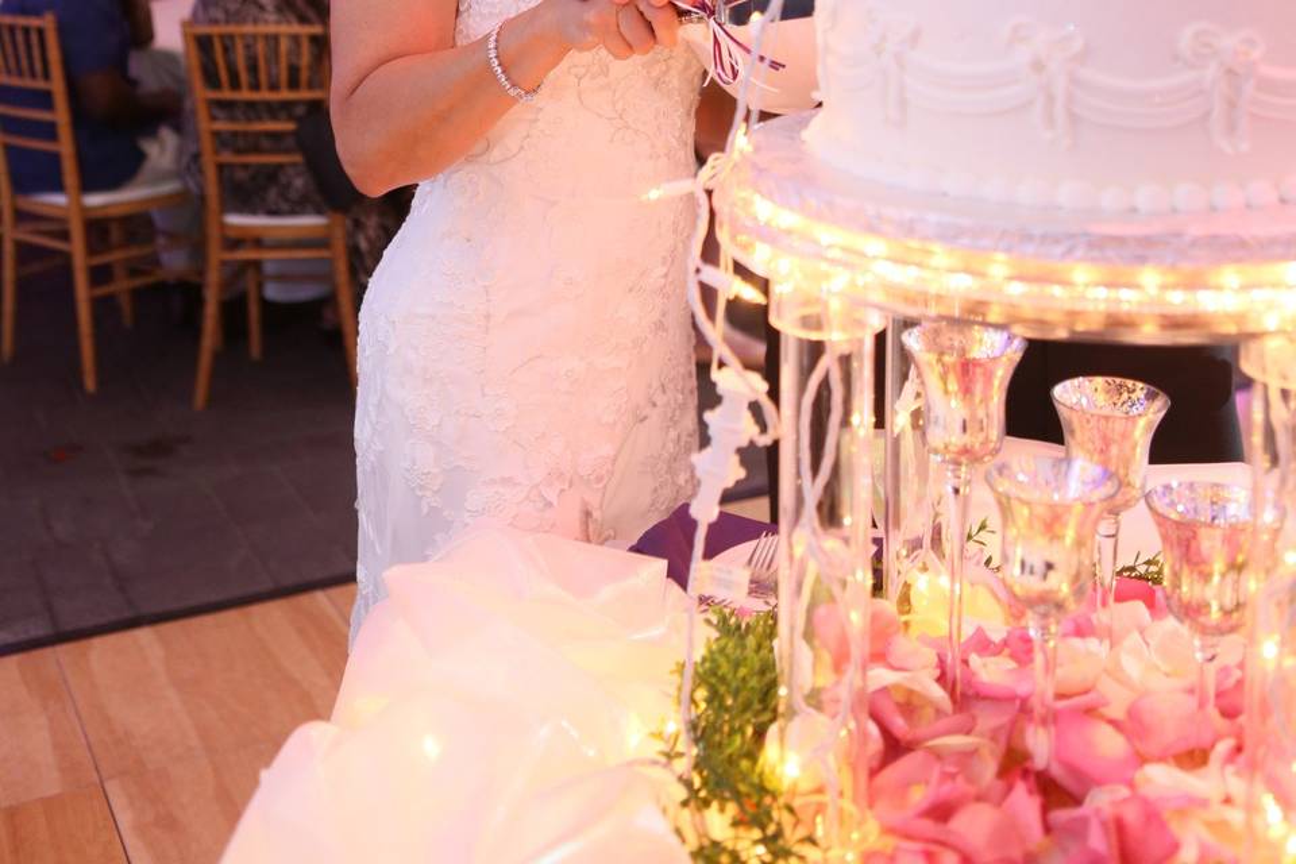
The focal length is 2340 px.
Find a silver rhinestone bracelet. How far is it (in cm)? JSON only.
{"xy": [501, 72], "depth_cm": 220.5}
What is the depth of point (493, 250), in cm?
244.5
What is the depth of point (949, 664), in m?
1.83
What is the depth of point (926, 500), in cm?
202.4
